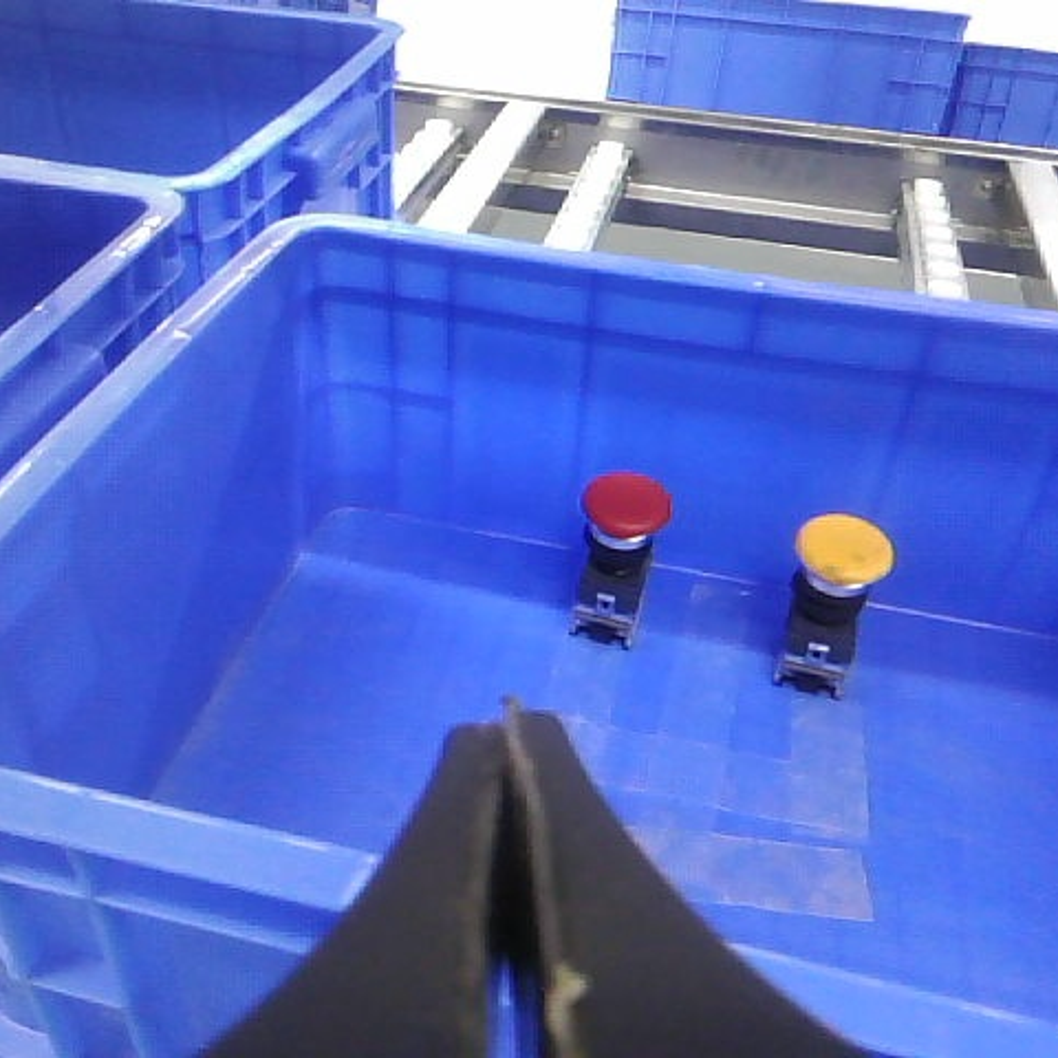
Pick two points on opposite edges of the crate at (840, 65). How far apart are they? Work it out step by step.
True size: about 34.1 cm
Opposite edges: (616, 39), (953, 75)
Size in pixels = sqrt((953 - 616)^2 + (75 - 39)^2) = 339 px
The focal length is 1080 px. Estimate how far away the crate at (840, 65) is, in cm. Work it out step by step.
Depth = focal length * true size / size in pixels = 1080 * 34.1 / 339 = 108.6 cm
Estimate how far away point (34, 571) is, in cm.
31.7
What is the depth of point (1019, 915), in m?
0.383
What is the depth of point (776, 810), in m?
0.415
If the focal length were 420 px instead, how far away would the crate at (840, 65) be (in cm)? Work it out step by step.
Depth = focal length * true size / size in pixels = 420 * 34.1 / 339 = 42.2 cm
